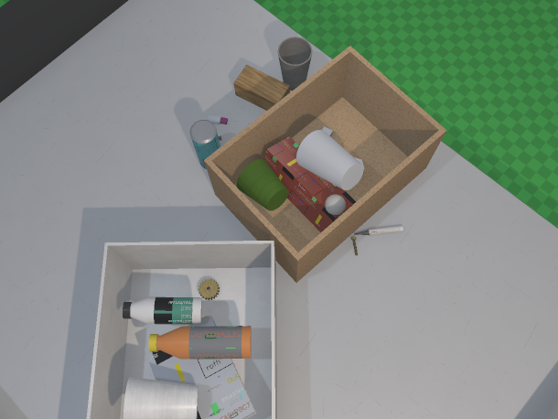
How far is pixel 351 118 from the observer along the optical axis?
125.3cm

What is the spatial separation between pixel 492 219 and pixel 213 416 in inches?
27.06

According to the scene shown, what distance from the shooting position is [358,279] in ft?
3.697

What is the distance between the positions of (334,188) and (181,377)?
0.463 m

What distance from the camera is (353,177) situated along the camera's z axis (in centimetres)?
104.7

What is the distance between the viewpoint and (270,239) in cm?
103.6

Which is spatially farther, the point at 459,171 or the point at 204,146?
the point at 459,171

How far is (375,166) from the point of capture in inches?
47.66

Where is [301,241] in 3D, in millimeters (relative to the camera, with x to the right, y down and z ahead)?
(46, 65, 1154)

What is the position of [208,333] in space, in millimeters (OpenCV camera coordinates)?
(-122, 213, 955)

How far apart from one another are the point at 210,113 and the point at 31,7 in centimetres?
43.5

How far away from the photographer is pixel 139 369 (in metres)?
1.069

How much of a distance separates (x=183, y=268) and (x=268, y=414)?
331 mm

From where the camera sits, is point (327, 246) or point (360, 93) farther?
point (360, 93)

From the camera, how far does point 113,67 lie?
1.316 m

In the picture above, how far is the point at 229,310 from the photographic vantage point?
1.106 metres

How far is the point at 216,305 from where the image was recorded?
1.110 meters

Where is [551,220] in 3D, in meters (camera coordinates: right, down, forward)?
(0.889, 0.034, 1.825)

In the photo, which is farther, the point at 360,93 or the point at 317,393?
the point at 360,93

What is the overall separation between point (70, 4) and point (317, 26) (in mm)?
1082

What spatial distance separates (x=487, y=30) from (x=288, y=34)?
3.590 ft
